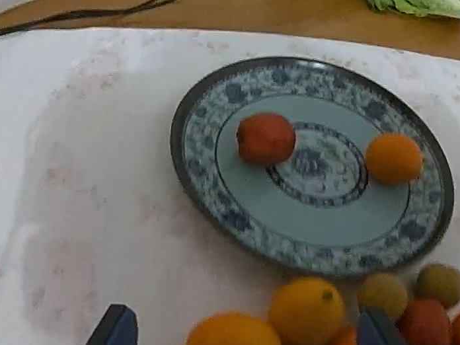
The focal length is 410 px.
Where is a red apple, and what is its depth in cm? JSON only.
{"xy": [264, 138], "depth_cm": 21.4}
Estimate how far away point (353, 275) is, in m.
0.19
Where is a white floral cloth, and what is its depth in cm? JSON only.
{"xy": [30, 219], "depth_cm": 19.5}
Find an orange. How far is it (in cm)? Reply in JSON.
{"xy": [393, 159], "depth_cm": 22.3}
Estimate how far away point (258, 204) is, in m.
0.22
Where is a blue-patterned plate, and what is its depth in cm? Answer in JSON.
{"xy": [330, 254], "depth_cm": 20.2}
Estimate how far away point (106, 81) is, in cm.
26.9
